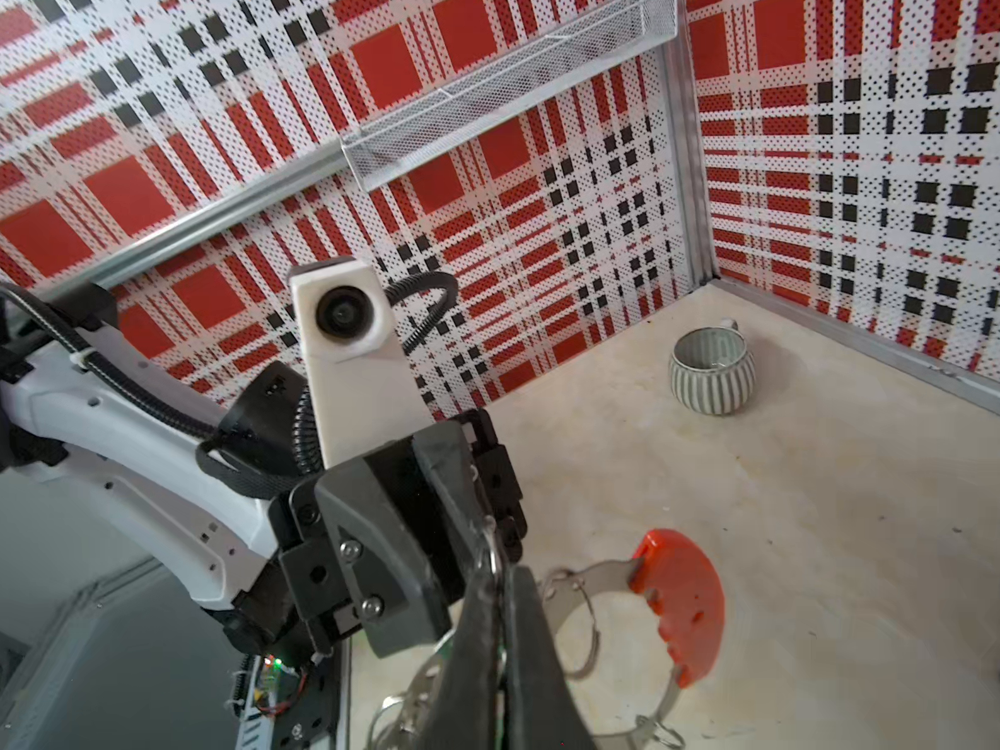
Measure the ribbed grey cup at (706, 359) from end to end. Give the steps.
Physical size ≈ 10.8 cm
Opposite edges: (696, 329), (726, 413)
Apparent size = sqrt((726 - 696)^2 + (413 - 329)^2) = 89 px
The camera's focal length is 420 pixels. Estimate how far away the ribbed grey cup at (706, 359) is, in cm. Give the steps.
Distance = focal length * physical size / apparent size = 420 * 10.8 / 89 = 51.0 cm
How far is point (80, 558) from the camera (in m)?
0.738
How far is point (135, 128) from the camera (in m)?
0.511
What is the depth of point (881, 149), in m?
0.464
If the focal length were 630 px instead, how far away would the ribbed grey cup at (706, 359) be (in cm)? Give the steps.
Distance = focal length * physical size / apparent size = 630 * 10.8 / 89 = 76.4 cm
